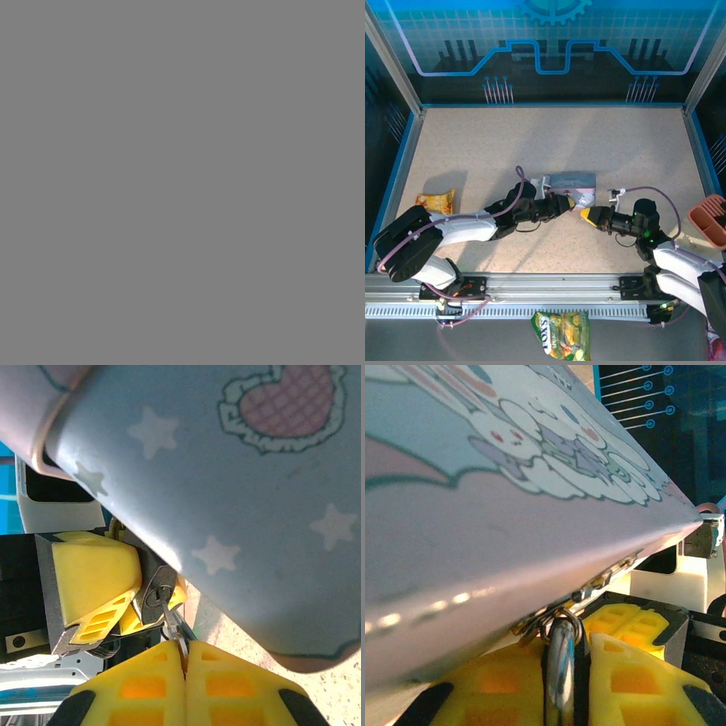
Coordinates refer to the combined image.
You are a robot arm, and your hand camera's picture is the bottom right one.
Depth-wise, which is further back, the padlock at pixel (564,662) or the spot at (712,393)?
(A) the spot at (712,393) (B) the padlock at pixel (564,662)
A
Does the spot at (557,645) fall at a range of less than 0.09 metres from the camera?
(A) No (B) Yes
B
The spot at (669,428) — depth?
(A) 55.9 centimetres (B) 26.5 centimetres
A
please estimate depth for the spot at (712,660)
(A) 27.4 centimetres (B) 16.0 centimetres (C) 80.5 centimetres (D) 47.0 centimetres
B
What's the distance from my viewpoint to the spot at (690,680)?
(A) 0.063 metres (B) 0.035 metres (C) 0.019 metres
A
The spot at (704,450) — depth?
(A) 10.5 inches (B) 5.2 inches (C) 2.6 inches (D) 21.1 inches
D
